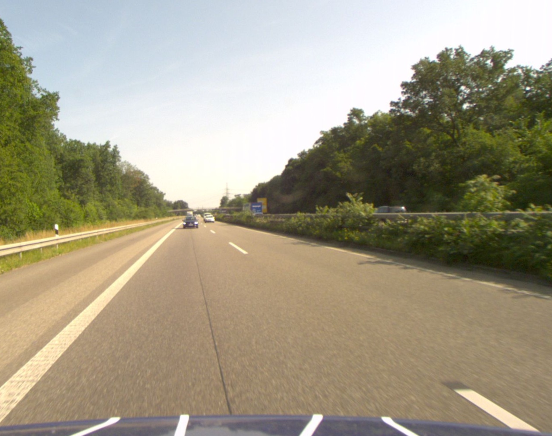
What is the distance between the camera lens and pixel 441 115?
195 ft

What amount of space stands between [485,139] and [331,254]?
46950 millimetres

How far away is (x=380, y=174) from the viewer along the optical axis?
72.2m

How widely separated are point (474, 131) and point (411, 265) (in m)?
48.9

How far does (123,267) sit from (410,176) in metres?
55.4

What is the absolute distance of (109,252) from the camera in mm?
17059

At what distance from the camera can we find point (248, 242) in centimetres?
2261

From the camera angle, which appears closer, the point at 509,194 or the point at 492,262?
the point at 492,262

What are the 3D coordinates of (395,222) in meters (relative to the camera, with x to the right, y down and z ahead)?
(4.28, 0.18, 16.71)

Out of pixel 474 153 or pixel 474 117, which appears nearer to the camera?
pixel 474 153

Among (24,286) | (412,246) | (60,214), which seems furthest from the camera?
(60,214)

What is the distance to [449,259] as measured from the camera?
38.1 ft

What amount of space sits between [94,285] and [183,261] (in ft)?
16.3

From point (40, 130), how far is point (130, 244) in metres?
27.5

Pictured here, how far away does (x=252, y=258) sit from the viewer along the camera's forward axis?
14.5 metres

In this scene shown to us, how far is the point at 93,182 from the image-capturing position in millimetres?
66983

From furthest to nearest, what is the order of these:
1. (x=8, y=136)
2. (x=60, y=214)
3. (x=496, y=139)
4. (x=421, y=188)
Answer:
(x=421, y=188), (x=496, y=139), (x=60, y=214), (x=8, y=136)

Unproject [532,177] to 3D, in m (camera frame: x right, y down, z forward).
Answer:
(24.05, -3.99, 45.74)

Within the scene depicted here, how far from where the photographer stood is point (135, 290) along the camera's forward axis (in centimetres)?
850

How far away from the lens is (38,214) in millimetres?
41911

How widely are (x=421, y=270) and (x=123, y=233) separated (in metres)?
24.9

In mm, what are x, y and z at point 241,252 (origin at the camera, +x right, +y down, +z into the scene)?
(-1628, 1481, 16793)

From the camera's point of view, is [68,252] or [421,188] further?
[421,188]
